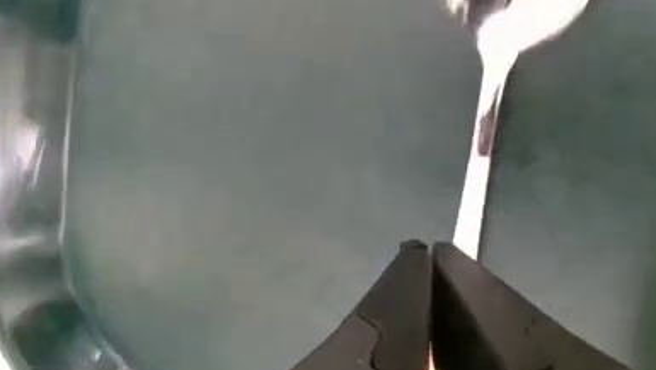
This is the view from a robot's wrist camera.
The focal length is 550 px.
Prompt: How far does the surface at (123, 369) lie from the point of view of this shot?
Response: 20.2 cm

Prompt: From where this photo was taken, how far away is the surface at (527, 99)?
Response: 11.4 cm

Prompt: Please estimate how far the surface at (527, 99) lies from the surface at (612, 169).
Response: 2.3 cm

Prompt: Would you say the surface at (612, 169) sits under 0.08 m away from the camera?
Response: no

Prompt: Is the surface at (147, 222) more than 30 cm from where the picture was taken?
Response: no

